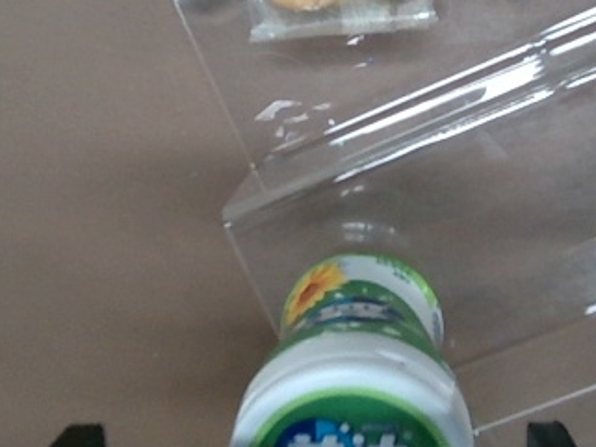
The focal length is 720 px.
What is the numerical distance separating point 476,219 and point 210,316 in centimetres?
12.9

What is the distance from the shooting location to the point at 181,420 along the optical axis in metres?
0.35

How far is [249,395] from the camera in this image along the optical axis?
6.39 inches

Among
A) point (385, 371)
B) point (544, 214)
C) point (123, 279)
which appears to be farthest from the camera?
point (123, 279)

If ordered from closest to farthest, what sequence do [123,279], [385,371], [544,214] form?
[385,371]
[544,214]
[123,279]

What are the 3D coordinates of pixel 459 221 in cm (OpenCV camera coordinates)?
(7.1, -0.1, 31.0)

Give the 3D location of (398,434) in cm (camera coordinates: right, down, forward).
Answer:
(2.1, 4.4, 15.0)

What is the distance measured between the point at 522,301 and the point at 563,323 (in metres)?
0.02

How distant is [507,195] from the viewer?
304 mm

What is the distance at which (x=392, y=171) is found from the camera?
30.8cm

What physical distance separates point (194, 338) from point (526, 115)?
18.1 centimetres

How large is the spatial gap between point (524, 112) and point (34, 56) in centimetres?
21.2

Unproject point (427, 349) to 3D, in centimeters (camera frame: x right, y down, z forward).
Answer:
(3.0, 2.9, 16.6)

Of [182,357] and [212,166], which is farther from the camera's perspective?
[182,357]

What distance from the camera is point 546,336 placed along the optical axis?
31.8 centimetres

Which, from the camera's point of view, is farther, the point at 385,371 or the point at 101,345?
the point at 101,345

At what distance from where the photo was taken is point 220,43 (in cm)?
30.5

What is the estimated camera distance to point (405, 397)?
148 millimetres

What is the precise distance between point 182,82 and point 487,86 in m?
0.13

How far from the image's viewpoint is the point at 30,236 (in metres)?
0.34

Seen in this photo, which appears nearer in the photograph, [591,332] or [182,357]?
[591,332]

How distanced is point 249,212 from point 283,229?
1.7cm

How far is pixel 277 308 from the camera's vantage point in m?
0.33
